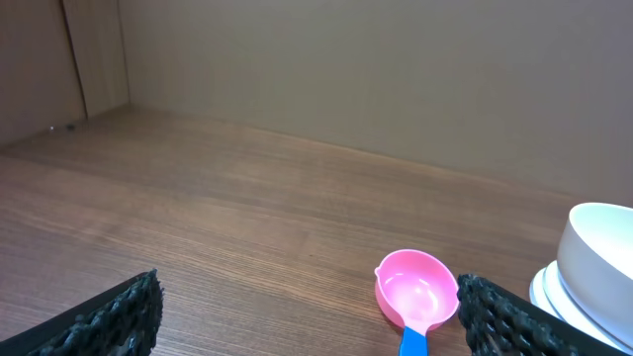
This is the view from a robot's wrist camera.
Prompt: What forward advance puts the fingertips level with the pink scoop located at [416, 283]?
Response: approx. 171 millimeters

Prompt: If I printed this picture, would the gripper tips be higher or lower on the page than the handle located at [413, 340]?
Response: higher

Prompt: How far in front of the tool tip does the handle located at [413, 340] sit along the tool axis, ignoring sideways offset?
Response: approx. 97 millimeters

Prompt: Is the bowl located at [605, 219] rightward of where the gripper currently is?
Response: yes

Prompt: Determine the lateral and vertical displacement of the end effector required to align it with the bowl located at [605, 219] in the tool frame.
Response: right by 302 millimeters; down by 111 millimeters

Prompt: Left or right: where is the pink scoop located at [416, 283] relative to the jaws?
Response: right

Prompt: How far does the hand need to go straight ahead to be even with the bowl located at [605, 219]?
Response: approx. 210 millimeters

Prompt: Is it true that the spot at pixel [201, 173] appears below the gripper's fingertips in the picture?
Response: no

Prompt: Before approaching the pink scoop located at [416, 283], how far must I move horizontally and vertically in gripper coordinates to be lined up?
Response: right by 100 millimeters; down by 162 millimeters

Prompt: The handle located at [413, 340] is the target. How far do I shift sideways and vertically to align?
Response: right by 76 millimeters; down by 150 millimeters

